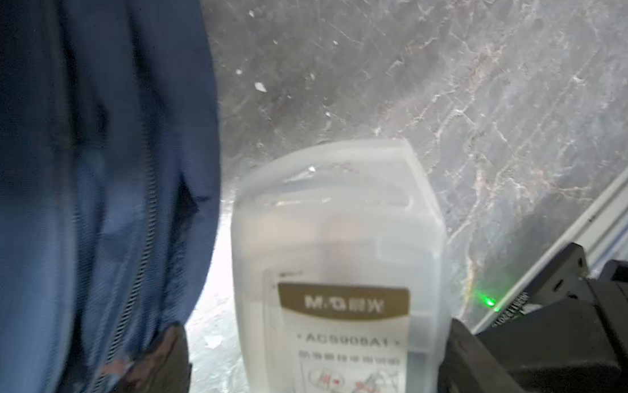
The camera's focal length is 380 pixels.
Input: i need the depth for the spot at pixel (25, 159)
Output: approx. 5.1 in
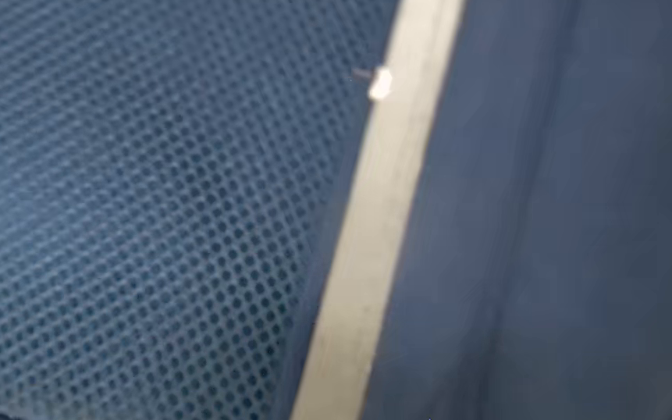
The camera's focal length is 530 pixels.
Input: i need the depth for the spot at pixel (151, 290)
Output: approx. 3.0 in
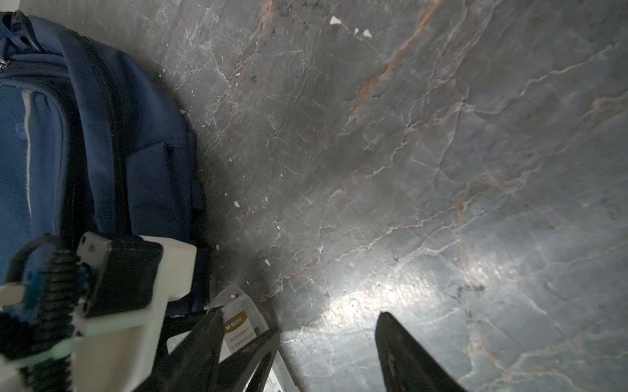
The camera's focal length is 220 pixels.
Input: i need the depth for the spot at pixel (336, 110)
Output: approx. 6.0 in
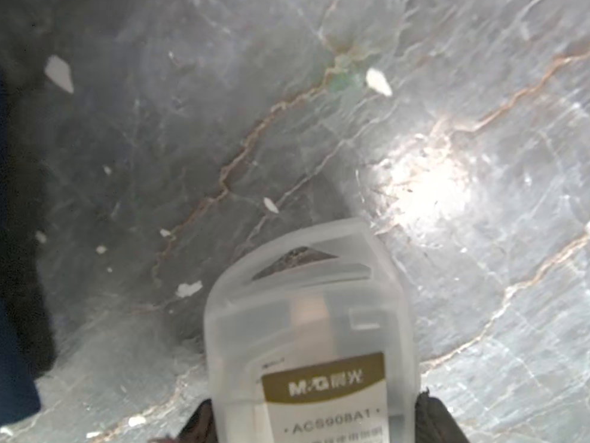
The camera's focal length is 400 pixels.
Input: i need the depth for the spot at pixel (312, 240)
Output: approx. 3.4 in
